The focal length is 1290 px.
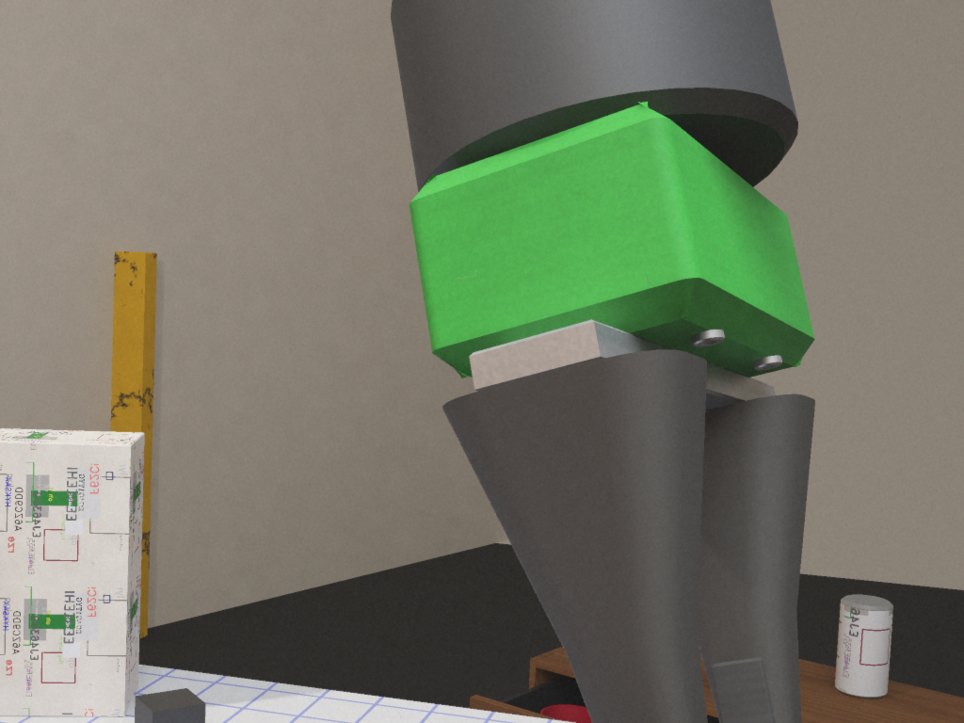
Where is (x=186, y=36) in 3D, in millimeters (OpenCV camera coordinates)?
(-888, -979, 3880)

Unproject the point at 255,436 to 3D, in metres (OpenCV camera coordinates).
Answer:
(-0.745, 0.246, 4.240)

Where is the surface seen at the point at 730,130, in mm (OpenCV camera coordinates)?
(41, -38, 213)

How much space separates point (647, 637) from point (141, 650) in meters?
3.774

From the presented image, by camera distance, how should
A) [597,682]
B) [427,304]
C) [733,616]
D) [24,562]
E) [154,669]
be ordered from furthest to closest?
[154,669] > [24,562] > [733,616] > [427,304] > [597,682]

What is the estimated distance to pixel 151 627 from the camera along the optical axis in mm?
3960

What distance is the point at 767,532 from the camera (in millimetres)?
232

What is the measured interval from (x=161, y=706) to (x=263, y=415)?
3.500 meters

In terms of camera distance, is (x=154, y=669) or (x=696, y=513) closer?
(x=696, y=513)

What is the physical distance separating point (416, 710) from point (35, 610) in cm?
26.2

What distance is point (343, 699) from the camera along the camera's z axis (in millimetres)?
900

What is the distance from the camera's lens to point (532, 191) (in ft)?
0.648

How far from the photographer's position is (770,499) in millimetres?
233

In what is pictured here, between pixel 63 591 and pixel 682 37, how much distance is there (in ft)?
2.397

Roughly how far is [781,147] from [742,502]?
0.064 meters

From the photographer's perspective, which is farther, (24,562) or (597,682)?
(24,562)

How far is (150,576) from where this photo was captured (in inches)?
155.16

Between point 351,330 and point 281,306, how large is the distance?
1.157 ft

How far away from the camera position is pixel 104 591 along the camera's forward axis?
839mm

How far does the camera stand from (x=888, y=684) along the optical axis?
1.721 metres

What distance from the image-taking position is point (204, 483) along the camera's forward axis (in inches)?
160.75

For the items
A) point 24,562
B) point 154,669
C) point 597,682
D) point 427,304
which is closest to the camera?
point 597,682

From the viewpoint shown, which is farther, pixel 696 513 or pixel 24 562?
pixel 24 562
